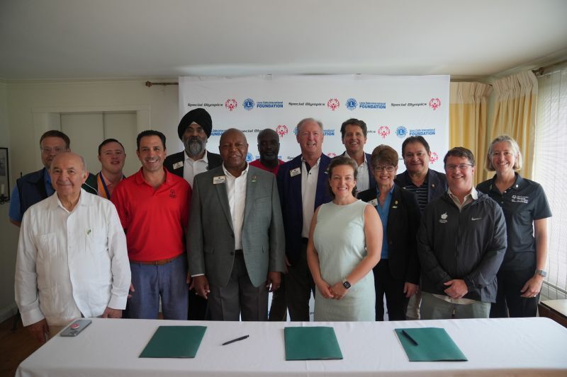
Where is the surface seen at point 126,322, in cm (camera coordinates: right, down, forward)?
(-75, 65, 153)

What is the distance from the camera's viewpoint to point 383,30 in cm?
272

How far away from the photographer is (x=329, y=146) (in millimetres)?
4008

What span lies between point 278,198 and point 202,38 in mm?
1672

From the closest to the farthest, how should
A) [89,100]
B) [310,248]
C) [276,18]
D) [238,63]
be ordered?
[310,248], [276,18], [238,63], [89,100]

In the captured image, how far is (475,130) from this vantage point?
432 centimetres

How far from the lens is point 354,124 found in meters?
2.69

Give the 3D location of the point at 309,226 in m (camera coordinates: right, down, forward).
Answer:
(0.20, 0.29, 2.42)

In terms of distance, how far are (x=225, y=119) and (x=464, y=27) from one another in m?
2.61

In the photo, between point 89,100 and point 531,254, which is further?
point 89,100

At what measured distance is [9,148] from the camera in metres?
4.20

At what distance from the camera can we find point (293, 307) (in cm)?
256

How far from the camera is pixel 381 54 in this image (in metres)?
3.33

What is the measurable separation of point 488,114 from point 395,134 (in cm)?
144

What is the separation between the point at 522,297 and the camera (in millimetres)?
2299

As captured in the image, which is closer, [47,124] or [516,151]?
[516,151]

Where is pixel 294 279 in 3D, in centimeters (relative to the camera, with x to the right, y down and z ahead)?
(9, 72, 252)

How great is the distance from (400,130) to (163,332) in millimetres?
3521

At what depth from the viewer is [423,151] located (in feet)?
7.86

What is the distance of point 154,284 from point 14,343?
2.44 meters

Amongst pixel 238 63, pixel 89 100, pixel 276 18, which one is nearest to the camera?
pixel 276 18

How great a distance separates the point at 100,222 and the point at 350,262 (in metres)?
1.47

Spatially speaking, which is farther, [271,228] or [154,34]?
[154,34]
